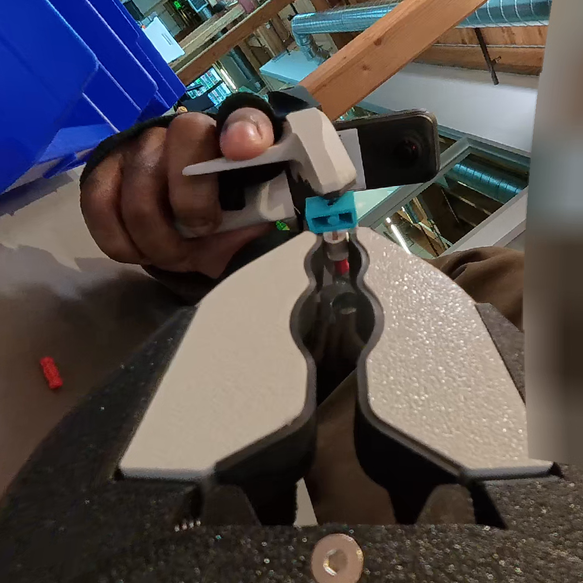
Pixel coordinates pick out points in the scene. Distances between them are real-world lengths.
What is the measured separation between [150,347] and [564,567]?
0.243 ft

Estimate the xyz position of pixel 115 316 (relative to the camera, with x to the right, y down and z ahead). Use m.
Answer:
(-0.107, 0.015, 0.289)

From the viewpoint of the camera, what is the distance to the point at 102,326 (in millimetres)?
270

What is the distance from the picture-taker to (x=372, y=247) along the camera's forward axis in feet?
0.373

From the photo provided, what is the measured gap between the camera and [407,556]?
51 mm

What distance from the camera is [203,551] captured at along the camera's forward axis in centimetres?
5.4

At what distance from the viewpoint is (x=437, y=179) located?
4062 mm

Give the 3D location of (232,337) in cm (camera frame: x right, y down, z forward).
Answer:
(-1.1, 0.9, 9.0)

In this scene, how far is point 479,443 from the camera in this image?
0.066 meters

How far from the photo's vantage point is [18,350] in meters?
0.204

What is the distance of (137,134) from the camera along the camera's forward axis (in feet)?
0.752

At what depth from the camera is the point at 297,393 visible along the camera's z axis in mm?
77

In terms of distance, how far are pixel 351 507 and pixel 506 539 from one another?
1.014 ft

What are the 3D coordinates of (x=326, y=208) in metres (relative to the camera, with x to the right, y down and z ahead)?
(0.012, -0.027, 0.137)
